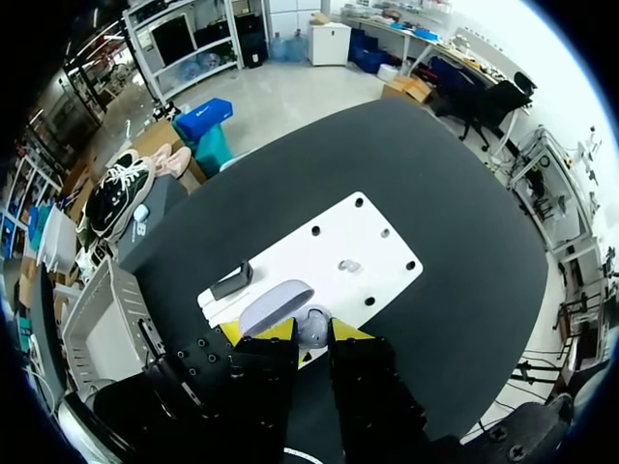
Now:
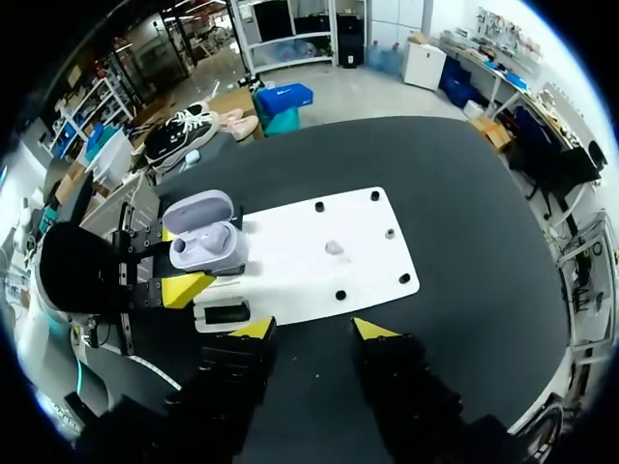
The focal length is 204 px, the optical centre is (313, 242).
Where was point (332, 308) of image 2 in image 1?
[367, 314]
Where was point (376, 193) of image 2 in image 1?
[360, 200]
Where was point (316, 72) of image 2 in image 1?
[224, 81]
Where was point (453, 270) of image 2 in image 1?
[440, 241]
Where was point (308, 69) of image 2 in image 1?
[215, 80]
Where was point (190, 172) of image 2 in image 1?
[155, 235]
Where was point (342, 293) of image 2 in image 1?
[371, 299]
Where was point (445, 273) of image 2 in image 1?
[435, 246]
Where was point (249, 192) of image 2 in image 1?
[235, 238]
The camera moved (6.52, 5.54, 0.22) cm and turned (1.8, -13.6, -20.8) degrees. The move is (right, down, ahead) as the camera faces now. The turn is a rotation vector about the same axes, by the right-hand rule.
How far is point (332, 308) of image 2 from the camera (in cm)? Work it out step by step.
Same point in image 1: (367, 314)
Lens distortion: small
With the camera's turn undone = (367, 314) rotated by (-1.8, 13.6, 20.8) degrees = (389, 352)
Shift in x = 389 − 332 = 57 px
Pixels from centre = 389 − 313 = 76 px
Depth = (focal length × move right − pixels from centre × move ahead) / shift = (204 × 6.52 − 76 × 0.22) / 57 = (1330.08 − 16.72) / 57 = 1313.36 / 57 = 23.0 cm
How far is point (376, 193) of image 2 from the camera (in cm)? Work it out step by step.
Same point in image 1: (360, 200)
Lens distortion: small
With the camera's turn undone = (360, 200) rotated by (-1.8, 13.6, 20.8) degrees = (426, 233)
Shift in x = 426 − 376 = 50 px
Pixels from centre = 426 − 313 = 113 px
Depth = (focal length × move right − pixels from centre × move ahead) / shift = (204 × 6.52 − 113 × 0.22) / 50 = (1330.08 − 24.86) / 50 = 1305.22 / 50 = 26.1 cm
